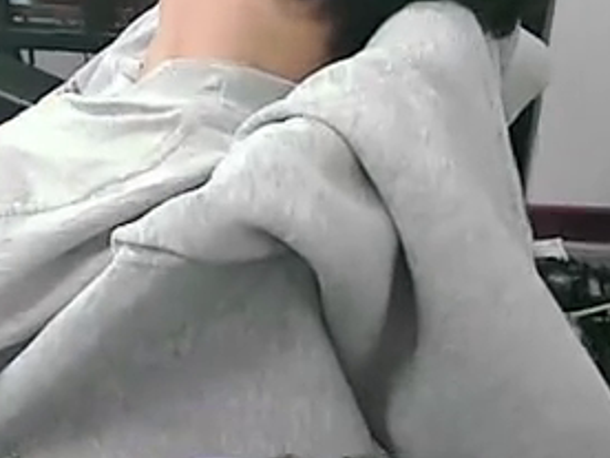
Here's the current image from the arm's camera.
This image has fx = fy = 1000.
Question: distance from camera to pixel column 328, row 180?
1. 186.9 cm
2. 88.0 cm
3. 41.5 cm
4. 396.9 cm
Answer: 3

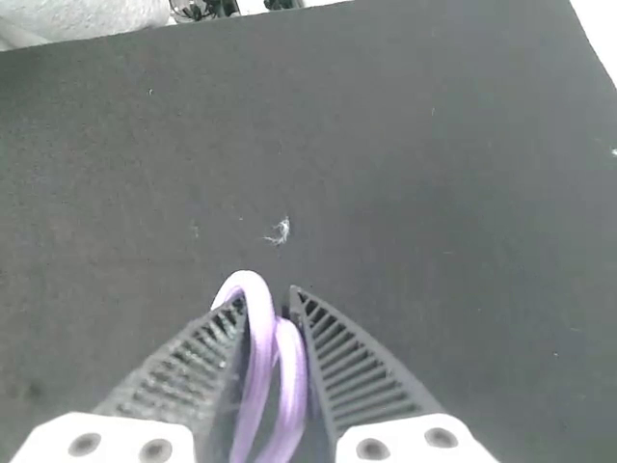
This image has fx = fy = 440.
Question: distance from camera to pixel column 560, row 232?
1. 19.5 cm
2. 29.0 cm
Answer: 2

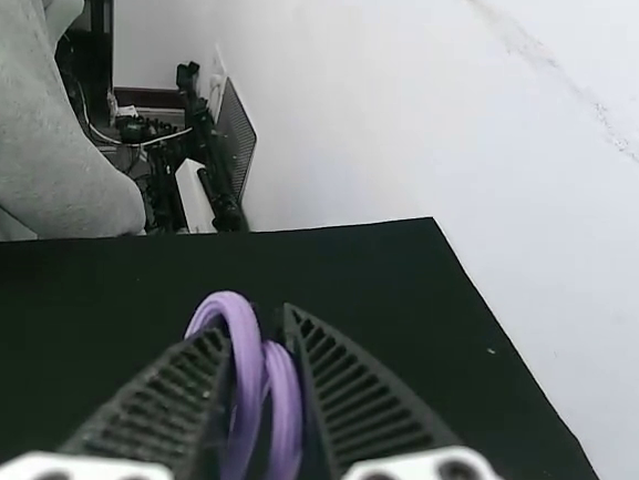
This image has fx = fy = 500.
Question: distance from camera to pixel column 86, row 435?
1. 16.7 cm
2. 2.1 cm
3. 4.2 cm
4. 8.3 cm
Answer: 4

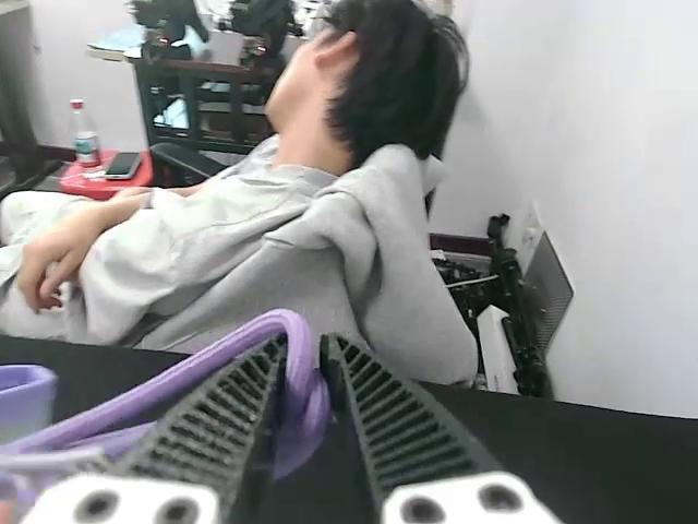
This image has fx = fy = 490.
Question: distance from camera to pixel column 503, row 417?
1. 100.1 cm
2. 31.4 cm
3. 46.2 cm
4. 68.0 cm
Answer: 3

